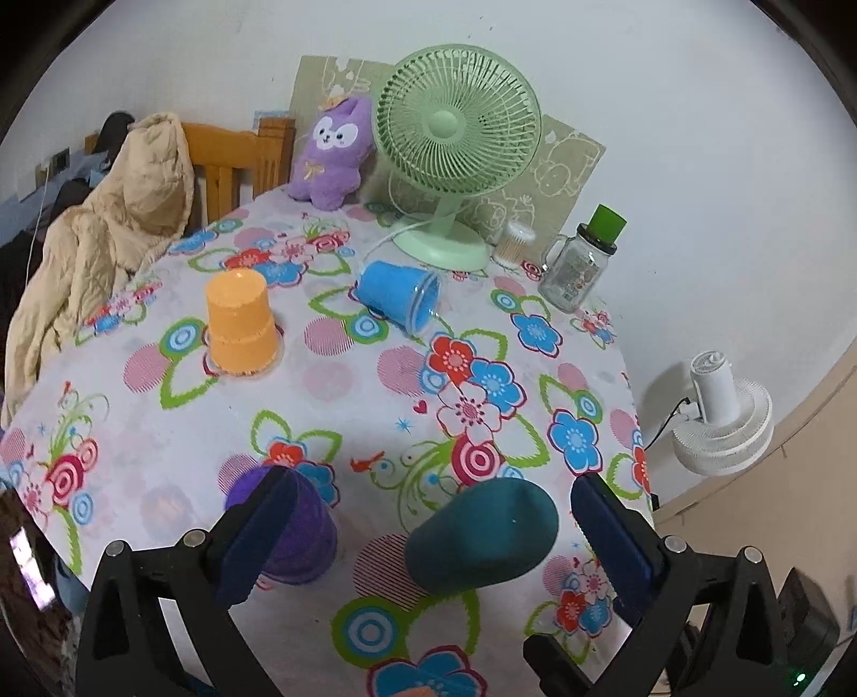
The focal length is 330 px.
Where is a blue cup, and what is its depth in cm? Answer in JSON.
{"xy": [406, 294], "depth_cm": 32.7}
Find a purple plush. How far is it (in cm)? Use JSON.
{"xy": [325, 172], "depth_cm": 47.2}
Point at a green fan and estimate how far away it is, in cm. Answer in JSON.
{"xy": [456, 119], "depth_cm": 29.6}
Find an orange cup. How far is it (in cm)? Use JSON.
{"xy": [242, 332], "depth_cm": 23.6}
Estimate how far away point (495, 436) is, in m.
0.316
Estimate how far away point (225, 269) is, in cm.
35.3
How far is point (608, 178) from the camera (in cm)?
46.7
